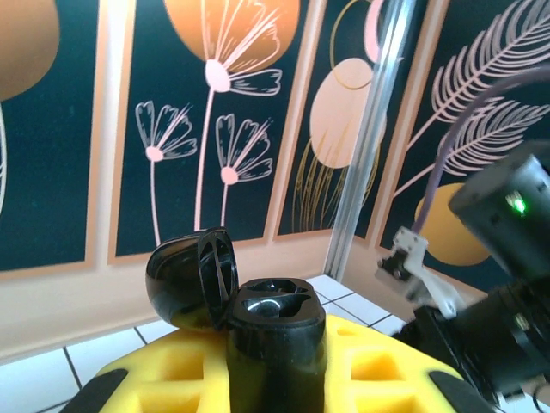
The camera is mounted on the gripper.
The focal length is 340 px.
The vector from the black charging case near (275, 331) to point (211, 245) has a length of 0.03 metres.
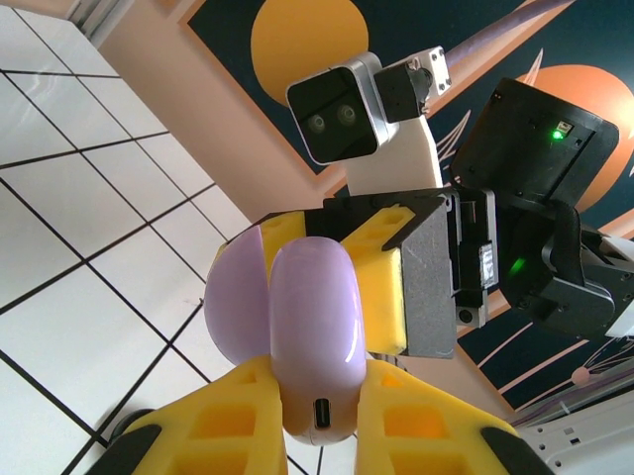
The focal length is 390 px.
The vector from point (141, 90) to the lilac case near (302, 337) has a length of 0.68 metres.
